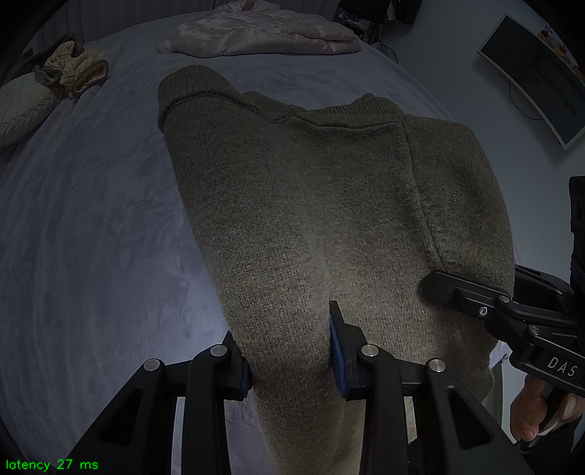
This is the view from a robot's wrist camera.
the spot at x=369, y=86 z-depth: 43.7 centimetres.
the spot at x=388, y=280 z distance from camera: 12.4 centimetres.
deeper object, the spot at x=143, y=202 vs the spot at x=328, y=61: The spot at x=328, y=61.
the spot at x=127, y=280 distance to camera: 19.9 centimetres.
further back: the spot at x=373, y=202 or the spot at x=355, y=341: The spot at x=373, y=202.
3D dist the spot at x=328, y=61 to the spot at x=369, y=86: 15.5 centimetres.
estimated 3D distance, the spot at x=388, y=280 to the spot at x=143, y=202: 28.1 centimetres.
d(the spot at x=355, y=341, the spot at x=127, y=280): 24.2 centimetres.
